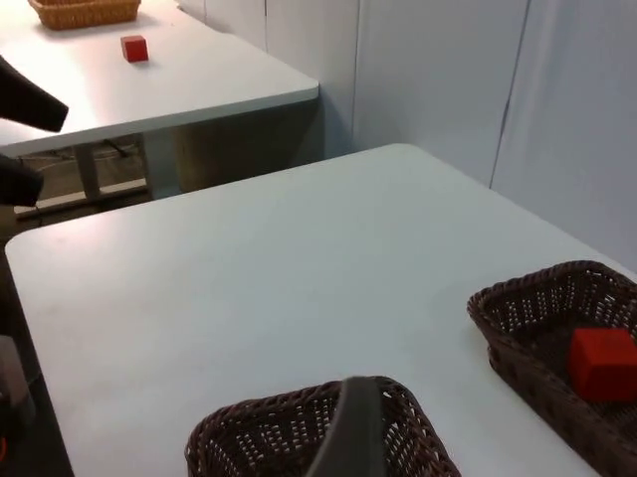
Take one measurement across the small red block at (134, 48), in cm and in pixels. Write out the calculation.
Actual span ≈ 5.9 cm
Endpoints: (133, 36), (136, 62)
Apparent span = sqrt((136 - 133)^2 + (62 - 36)^2) = 26 px
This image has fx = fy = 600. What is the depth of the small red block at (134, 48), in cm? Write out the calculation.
Distance = focal length * actual span / apparent span = 600 * 5.9 / 26 = 136.2 cm
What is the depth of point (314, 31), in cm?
129.8
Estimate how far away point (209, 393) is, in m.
0.602
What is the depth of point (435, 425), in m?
0.577
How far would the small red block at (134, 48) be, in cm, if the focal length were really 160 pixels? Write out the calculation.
Distance = focal length * actual span / apparent span = 160 * 5.9 / 26 = 36.3 cm
